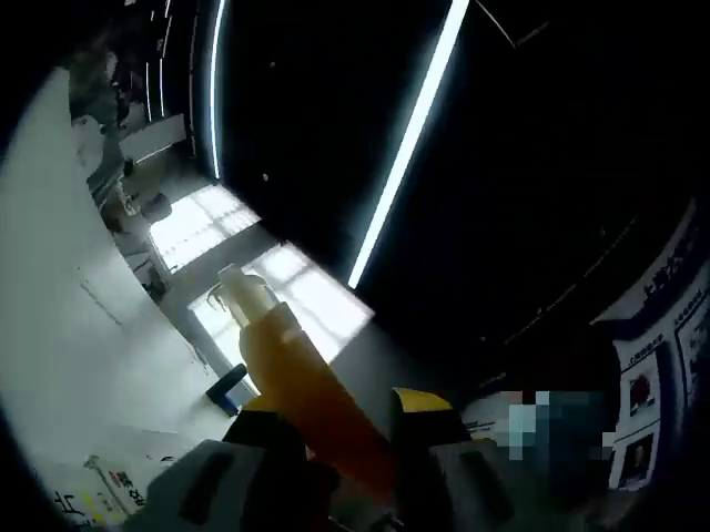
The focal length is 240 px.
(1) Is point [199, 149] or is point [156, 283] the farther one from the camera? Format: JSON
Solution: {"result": "point [199, 149]"}
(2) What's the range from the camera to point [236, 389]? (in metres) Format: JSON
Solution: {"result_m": 2.14}
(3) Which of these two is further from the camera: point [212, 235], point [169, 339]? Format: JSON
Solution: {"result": "point [212, 235]"}
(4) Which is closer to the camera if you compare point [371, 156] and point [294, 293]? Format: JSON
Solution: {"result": "point [371, 156]"}
